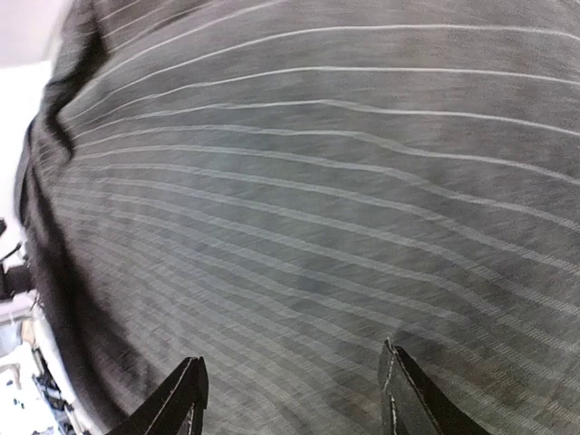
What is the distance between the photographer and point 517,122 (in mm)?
81

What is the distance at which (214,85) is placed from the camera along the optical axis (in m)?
0.153

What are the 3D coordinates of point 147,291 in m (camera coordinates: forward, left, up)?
(0.215, 0.101, -0.057)

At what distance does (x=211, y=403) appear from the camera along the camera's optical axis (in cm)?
18.7

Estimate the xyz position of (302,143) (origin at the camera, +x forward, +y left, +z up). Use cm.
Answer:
(12.9, -0.8, 3.0)

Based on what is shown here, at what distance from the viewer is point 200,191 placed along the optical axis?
0.549 feet

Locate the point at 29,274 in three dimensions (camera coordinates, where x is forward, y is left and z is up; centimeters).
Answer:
(49.0, 52.1, -12.1)

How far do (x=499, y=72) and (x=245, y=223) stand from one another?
0.420 feet

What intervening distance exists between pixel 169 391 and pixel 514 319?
0.116 metres

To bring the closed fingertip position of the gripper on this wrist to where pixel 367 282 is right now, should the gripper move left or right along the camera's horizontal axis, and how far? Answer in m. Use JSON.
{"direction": "right", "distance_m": 0.033}

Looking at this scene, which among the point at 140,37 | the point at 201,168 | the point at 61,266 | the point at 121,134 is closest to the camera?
the point at 201,168

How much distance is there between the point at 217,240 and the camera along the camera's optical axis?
16.5 centimetres

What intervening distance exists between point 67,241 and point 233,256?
0.276 meters

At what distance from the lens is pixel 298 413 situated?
0.146 meters

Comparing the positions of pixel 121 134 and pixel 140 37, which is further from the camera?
pixel 121 134

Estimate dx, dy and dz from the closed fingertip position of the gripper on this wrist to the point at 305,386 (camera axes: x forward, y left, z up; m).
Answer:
(0.049, -0.011, -0.035)

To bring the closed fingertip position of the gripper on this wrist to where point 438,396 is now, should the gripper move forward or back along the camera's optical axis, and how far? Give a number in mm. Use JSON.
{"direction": "back", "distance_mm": 30}

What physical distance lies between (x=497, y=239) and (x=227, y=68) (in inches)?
5.64

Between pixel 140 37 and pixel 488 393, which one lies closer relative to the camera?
pixel 488 393

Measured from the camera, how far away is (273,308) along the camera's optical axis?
0.489 feet

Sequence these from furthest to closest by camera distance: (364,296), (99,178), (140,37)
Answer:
(99,178)
(140,37)
(364,296)

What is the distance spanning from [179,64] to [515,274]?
19.8 cm

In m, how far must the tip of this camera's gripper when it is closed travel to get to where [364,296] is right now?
0.047

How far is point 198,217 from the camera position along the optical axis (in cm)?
17.1

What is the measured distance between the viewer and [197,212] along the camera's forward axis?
6.75 inches

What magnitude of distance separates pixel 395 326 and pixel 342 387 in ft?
0.144

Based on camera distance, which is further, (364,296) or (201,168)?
(201,168)
